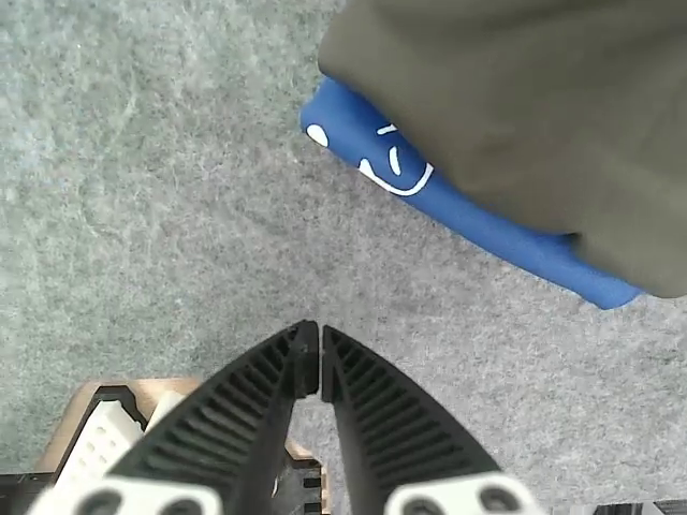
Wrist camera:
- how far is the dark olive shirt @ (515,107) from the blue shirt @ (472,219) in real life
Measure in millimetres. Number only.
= 44
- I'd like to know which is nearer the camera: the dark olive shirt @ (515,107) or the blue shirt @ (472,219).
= dark olive shirt
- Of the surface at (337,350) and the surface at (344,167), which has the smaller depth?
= surface at (337,350)
